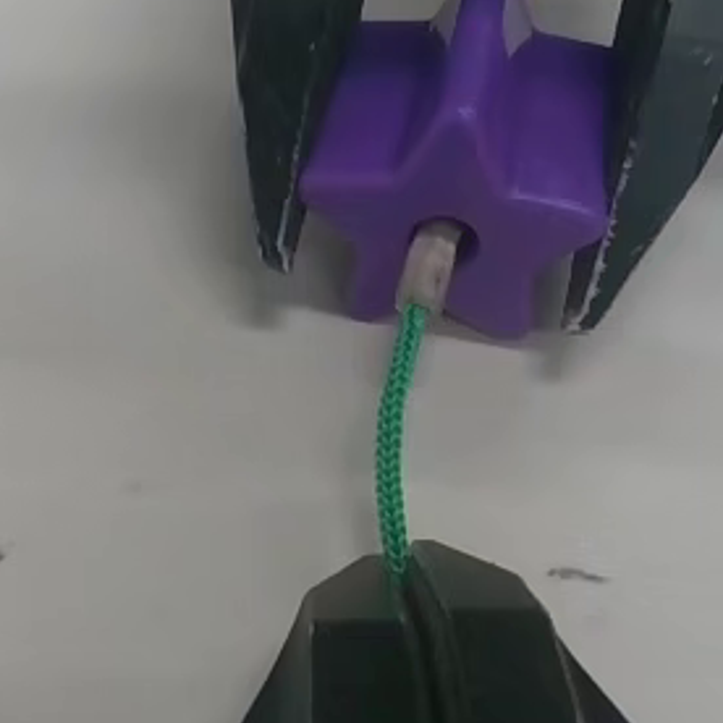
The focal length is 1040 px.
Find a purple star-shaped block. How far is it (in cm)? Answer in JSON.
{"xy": [459, 106], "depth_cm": 10.6}
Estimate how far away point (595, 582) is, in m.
0.113
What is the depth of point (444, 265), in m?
0.118
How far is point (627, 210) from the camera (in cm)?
11.4
